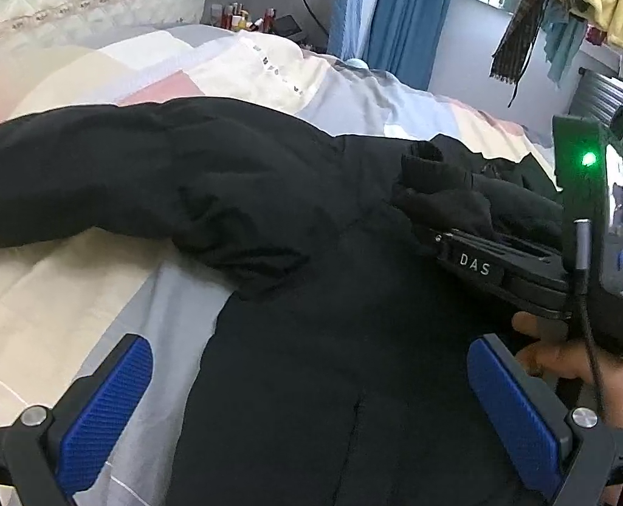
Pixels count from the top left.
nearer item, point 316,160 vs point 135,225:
point 135,225
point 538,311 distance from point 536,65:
231.9 cm
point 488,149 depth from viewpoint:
64.8 cm
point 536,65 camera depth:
173.8 cm
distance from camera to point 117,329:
22.8 cm
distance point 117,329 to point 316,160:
21.7 cm
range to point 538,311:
14.8 cm
